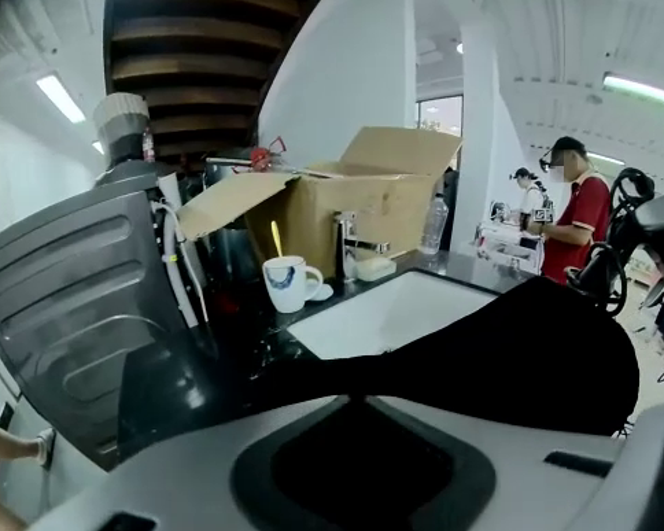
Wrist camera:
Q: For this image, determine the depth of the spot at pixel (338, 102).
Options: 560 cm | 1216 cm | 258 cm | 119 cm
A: 119 cm
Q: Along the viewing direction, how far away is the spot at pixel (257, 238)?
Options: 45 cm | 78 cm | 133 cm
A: 78 cm
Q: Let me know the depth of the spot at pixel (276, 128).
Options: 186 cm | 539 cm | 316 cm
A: 186 cm
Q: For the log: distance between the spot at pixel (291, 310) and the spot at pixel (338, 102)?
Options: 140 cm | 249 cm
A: 140 cm
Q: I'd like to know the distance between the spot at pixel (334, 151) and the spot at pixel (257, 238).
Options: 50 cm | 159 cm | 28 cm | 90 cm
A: 90 cm
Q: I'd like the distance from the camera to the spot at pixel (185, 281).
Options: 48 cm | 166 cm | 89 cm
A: 48 cm
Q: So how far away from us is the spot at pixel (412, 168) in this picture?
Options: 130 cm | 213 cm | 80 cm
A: 80 cm
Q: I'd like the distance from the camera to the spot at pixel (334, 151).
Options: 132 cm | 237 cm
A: 132 cm
